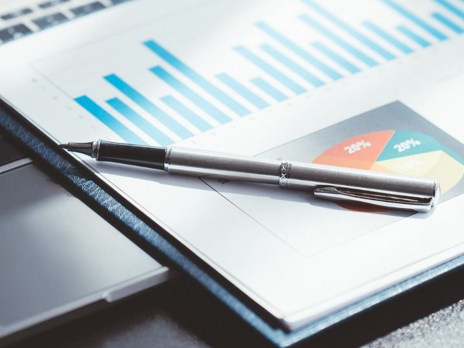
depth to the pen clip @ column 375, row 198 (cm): 58.7
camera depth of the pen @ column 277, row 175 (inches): 23.3
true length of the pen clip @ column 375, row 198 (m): 0.041
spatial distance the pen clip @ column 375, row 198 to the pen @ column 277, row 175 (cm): 3.4
